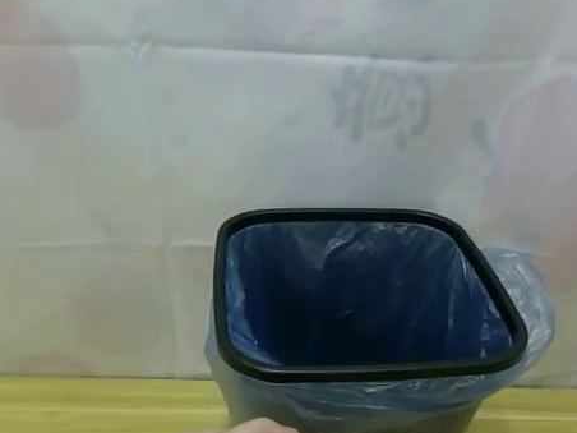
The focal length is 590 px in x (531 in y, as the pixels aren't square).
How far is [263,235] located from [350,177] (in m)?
0.100

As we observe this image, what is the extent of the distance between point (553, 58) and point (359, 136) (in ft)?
0.566

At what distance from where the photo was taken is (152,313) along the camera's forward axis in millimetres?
663

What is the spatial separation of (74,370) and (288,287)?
32.4cm

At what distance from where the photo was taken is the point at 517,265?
19.42 inches

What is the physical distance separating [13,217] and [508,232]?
0.486 metres

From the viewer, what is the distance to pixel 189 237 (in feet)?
1.982

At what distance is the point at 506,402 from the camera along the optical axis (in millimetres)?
686

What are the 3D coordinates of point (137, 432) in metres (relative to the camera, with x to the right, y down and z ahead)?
(-0.160, 0.255, 0.615)

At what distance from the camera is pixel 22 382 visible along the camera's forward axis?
0.698 meters

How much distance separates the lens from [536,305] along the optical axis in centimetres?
45.7

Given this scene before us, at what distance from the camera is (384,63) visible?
496 millimetres

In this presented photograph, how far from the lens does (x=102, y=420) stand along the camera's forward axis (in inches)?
24.89

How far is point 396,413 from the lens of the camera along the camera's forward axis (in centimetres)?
38.9

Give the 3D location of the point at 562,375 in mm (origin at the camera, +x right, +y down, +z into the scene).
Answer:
(345, 220, 705)

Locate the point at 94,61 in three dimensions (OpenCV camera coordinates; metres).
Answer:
(-0.153, -0.135, 0.506)
